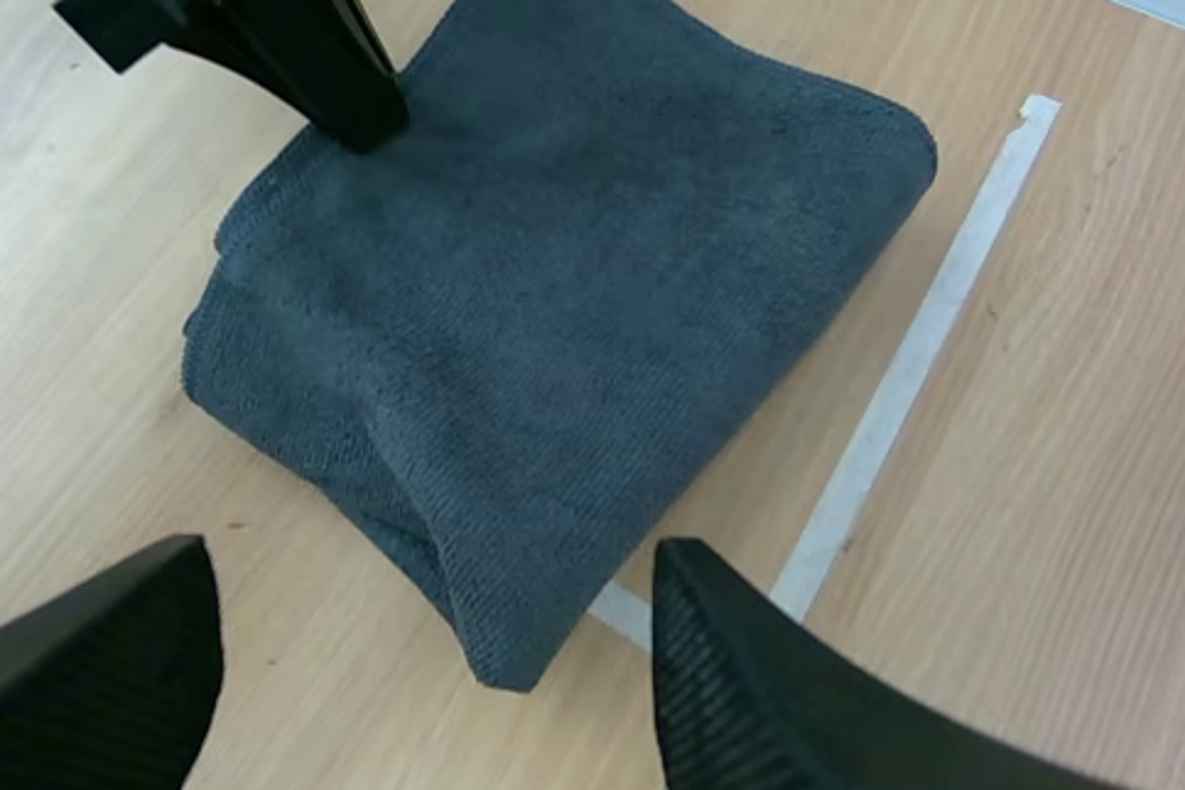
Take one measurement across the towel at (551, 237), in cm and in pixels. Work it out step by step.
Physical span ≈ 20.6 cm
Endpoints: (335, 505), (717, 34)
Apparent span = √((717 - 335)² + (505 - 34)²) = 606 px
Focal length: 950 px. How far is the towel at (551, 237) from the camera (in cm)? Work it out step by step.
Distance = focal length · physical span / apparent span = 950 · 20.6 / 606 = 32.3 cm
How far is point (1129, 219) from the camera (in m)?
0.33
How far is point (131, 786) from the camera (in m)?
0.10
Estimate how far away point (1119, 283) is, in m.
0.32
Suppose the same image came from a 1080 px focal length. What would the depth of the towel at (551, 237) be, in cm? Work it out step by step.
Distance = focal length · physical span / apparent span = 1080 · 20.6 / 606 = 36.7 cm
